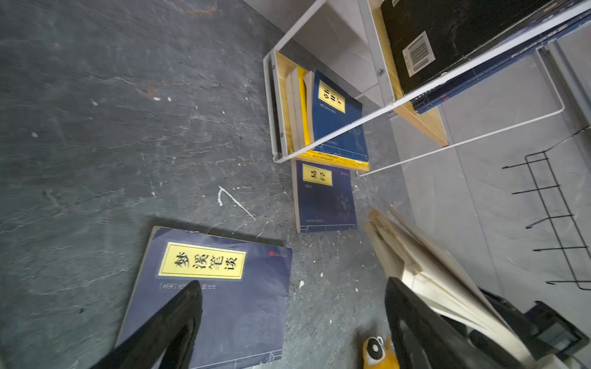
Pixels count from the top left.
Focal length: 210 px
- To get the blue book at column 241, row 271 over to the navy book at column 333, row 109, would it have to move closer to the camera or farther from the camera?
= farther
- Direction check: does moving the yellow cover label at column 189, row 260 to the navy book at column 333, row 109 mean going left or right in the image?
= right
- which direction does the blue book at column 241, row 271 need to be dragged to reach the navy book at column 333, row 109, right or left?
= right
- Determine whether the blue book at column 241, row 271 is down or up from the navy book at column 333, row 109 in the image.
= down
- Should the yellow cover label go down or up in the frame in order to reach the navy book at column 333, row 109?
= up
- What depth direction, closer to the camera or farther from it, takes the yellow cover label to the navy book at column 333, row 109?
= farther
